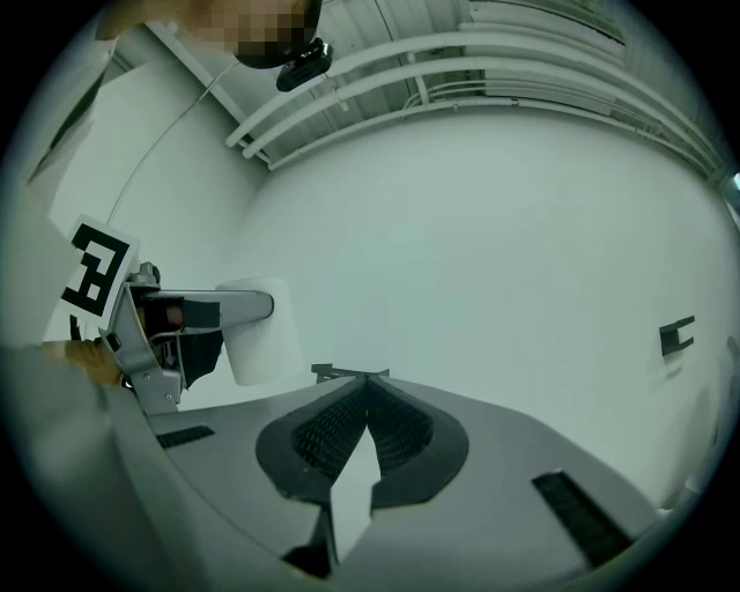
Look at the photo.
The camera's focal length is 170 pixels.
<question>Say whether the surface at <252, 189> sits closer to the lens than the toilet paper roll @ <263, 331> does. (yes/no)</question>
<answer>No</answer>
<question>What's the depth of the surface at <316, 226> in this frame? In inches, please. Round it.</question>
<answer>28 inches</answer>
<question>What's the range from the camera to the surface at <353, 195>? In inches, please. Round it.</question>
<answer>28 inches</answer>
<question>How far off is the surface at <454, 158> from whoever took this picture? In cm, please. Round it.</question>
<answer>61 centimeters</answer>
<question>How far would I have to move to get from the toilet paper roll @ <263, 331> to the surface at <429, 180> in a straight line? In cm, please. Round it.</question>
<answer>75 centimeters</answer>
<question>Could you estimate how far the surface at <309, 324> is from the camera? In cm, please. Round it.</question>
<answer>55 centimeters</answer>
